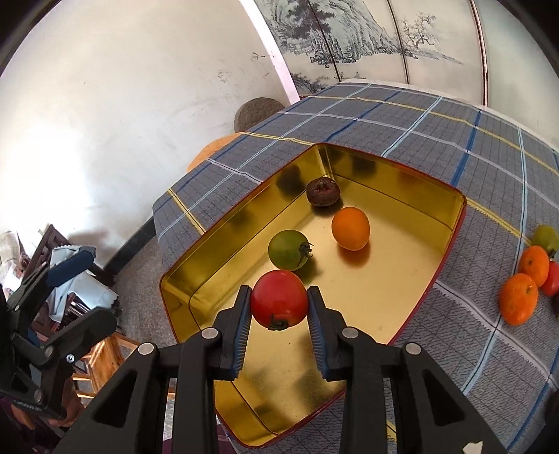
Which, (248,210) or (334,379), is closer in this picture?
(334,379)

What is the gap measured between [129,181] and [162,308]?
0.93m

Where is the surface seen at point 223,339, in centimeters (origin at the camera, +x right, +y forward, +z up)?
(-2.2, 7.6, -4.1)

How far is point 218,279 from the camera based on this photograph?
22.4 centimetres

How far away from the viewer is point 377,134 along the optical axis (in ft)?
0.93

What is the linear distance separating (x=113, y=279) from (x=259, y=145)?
188.9 cm

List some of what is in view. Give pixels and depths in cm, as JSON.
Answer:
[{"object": "orange fruit", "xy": [350, 228], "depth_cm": 16.8}, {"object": "dark brown fruit", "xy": [323, 191], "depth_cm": 21.6}, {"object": "tin tray", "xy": [402, 279], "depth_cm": 15.2}, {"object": "red fruit", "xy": [280, 299], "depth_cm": 10.3}, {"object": "green fruit", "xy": [288, 250], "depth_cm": 17.6}]

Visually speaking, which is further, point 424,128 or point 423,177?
point 424,128

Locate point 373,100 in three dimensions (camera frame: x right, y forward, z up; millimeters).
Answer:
(209, 368, 299)

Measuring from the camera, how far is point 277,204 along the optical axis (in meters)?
0.24

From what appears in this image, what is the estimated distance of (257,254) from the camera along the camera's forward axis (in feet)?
0.74

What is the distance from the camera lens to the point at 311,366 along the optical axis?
0.14 m

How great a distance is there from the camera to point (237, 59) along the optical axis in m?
1.17

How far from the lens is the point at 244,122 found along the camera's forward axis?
1.43m

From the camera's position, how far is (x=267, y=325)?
0.10 m

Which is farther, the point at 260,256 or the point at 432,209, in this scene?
the point at 260,256

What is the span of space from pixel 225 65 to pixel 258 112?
469 millimetres

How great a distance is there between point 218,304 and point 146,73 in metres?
1.57
